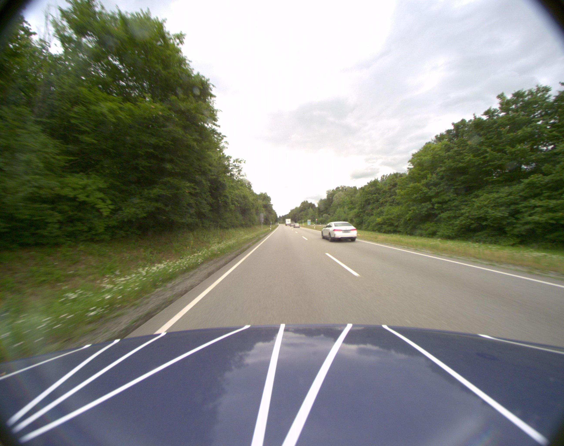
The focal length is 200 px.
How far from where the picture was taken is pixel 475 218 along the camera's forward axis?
15.8m

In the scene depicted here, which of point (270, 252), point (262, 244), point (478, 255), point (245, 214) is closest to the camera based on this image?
point (478, 255)

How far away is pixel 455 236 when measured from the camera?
18.0 meters

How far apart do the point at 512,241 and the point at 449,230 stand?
5.15m

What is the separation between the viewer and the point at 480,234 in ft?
51.7

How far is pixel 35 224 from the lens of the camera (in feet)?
18.3

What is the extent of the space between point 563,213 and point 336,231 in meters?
11.9

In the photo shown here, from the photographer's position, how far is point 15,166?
553 centimetres

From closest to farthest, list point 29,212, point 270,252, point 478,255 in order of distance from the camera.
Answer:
point 29,212 → point 478,255 → point 270,252

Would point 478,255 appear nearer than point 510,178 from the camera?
Yes

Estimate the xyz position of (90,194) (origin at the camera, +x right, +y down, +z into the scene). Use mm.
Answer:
(-6780, -1078, 6966)

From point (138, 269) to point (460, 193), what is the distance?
27361 mm

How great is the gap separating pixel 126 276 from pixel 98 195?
11.0ft

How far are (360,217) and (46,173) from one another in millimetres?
46200

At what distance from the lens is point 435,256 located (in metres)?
8.57

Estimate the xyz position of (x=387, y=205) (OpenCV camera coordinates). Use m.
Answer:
(17.98, -3.32, 34.11)

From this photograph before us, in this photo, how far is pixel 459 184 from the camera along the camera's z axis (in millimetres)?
18912

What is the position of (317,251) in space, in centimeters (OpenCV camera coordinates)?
(190, 147, 1104)

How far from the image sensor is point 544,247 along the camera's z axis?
12.2m

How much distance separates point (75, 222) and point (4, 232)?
5.96 ft

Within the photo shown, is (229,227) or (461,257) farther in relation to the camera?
(229,227)

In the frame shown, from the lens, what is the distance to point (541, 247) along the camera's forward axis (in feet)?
40.1
